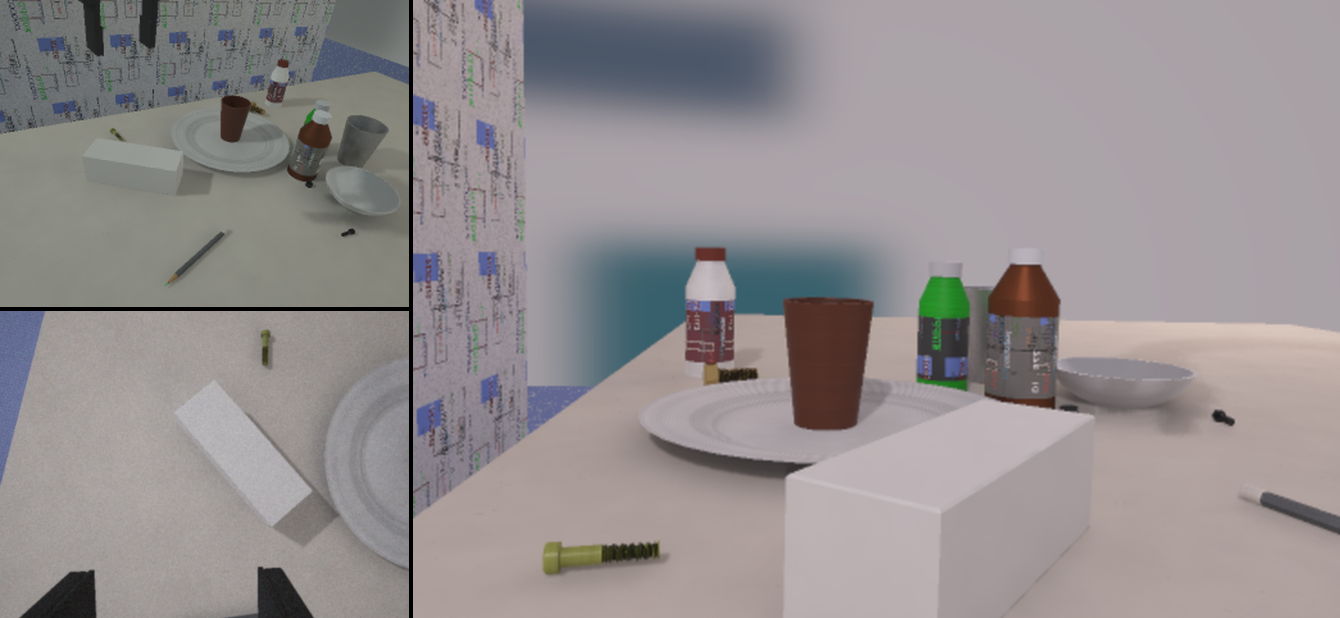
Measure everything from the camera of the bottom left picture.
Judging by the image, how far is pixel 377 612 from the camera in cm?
34.7

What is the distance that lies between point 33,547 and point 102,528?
8.8 centimetres

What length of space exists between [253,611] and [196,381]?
29.6 cm

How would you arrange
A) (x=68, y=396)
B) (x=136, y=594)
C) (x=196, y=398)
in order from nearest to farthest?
(x=196, y=398), (x=136, y=594), (x=68, y=396)

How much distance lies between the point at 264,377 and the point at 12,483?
1.136 feet

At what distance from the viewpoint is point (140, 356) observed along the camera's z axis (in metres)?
0.38

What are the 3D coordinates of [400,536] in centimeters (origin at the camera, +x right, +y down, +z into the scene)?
(23.9, 8.7, 34.5)

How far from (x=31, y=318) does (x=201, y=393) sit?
4.364ft

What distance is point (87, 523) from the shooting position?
1.171 feet

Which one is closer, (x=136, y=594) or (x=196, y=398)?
(x=196, y=398)

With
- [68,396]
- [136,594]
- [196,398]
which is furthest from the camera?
[68,396]

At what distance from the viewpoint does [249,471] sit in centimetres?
30.7

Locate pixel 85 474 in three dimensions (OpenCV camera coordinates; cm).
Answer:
(-15.0, 1.2, 36.3)

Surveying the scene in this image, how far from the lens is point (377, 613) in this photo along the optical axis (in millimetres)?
347

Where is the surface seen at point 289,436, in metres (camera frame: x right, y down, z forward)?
(0.110, -0.035, 0.367)

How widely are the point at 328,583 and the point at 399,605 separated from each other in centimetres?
9.2

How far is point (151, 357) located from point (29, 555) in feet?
0.96

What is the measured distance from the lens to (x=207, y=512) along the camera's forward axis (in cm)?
35.8

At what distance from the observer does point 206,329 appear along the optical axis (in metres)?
0.38

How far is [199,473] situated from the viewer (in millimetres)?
363

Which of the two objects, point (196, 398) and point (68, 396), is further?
point (68, 396)

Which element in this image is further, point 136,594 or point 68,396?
point 68,396

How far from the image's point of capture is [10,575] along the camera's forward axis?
0.35m
